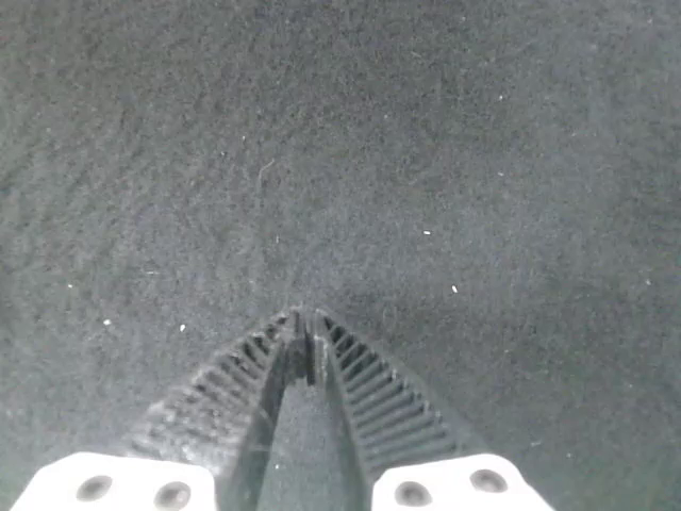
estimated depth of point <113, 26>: 15.9 cm
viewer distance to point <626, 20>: 14.8 cm
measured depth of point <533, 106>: 15.3 cm
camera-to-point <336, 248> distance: 15.4 cm
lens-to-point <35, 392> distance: 15.4 cm
